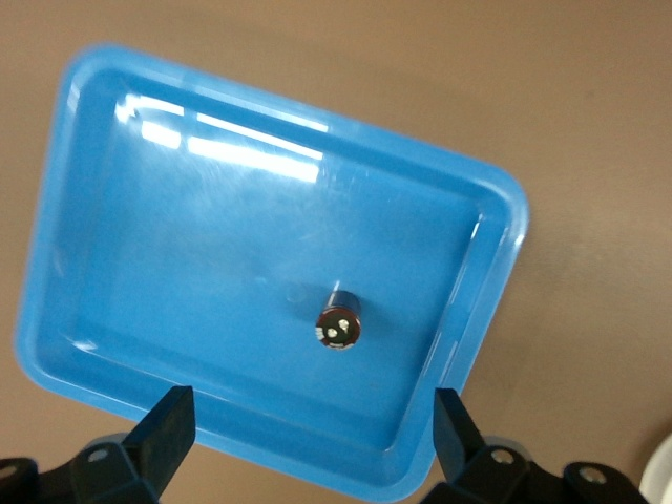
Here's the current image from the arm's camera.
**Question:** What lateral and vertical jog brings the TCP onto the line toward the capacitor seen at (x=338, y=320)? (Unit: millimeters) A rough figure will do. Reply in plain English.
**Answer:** 10 millimeters right and 11 millimeters up, roughly.

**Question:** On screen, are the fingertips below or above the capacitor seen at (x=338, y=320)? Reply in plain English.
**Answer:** The fingertips appear below the capacitor seen at (x=338, y=320) in the camera image.

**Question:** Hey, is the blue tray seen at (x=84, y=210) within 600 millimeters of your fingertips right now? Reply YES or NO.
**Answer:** YES

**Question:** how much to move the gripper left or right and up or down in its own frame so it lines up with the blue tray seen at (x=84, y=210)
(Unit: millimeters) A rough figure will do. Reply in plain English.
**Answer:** The gripper should go 185 millimeters left and 84 millimeters up.

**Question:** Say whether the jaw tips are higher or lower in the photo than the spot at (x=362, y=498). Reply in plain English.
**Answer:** The jaw tips are higher in the photo.

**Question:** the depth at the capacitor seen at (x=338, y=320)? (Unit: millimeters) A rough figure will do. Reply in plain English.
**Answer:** Depth: 266 millimeters.

